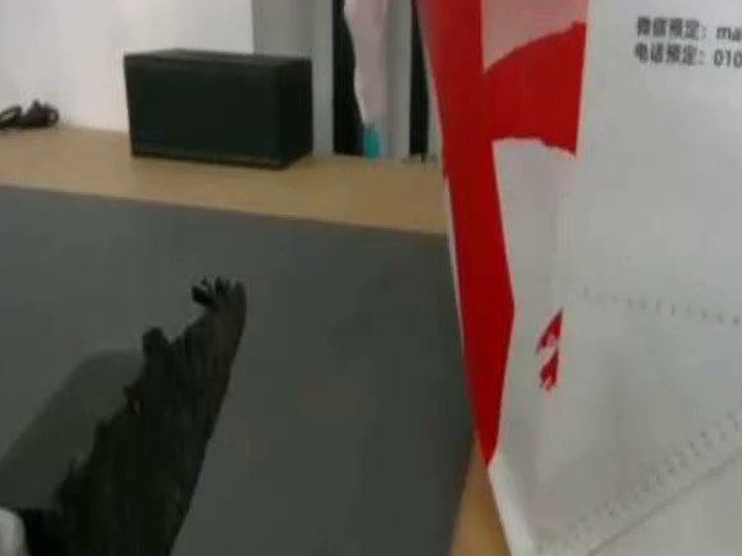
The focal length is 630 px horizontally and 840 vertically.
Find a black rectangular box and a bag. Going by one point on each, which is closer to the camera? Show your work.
Black rectangular box: pixel (218, 107), depth ≈ 76.8 cm
Bag: pixel (737, 68), depth ≈ 19.6 cm
Compare the depths: 19.6 < 76.8
Closer: bag
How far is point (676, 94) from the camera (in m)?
0.199
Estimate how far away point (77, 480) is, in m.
0.073
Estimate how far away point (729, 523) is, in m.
0.231
